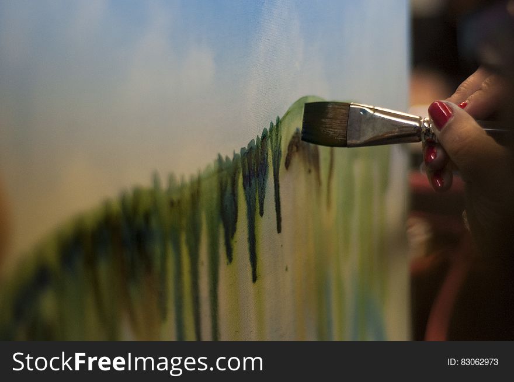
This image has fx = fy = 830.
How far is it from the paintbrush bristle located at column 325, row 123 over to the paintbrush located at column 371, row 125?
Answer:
2.7 cm
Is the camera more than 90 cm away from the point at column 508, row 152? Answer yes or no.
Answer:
No
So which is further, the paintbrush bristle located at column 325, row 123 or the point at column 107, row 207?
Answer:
The paintbrush bristle located at column 325, row 123
